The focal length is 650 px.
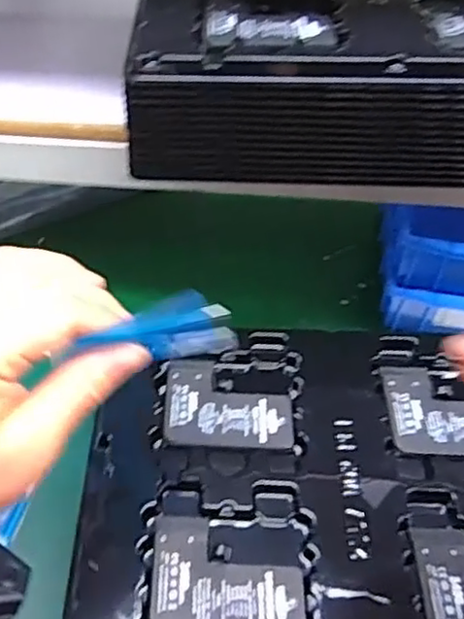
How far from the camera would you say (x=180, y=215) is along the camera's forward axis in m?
0.690

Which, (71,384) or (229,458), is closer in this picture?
(71,384)

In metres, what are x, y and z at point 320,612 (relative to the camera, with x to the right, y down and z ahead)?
(0.042, 0.146, 0.340)

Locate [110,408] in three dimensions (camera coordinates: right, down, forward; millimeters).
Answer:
(-74, 59, 398)

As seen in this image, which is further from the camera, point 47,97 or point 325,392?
point 47,97

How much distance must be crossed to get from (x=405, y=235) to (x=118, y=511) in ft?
1.022

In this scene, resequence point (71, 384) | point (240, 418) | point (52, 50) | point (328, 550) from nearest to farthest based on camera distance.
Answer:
point (71, 384) < point (328, 550) < point (240, 418) < point (52, 50)

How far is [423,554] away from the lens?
14.22 inches

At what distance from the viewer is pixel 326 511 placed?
366mm

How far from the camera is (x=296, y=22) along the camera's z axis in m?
0.371

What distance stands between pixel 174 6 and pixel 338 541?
1.040ft

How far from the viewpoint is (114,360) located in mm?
259

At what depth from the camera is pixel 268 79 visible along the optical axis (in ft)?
1.148

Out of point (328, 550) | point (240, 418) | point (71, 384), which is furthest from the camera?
point (240, 418)

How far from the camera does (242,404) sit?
16.10 inches

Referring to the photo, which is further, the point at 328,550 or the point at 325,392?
the point at 325,392

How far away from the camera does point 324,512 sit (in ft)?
1.200

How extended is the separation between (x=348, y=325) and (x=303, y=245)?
105 mm

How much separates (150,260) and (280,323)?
0.170m

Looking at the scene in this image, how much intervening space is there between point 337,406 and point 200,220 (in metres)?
0.337

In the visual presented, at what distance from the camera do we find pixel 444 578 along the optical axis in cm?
35.4

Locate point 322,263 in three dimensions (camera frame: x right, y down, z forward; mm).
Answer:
(92, -48, 669)

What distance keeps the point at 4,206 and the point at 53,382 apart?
0.457 m
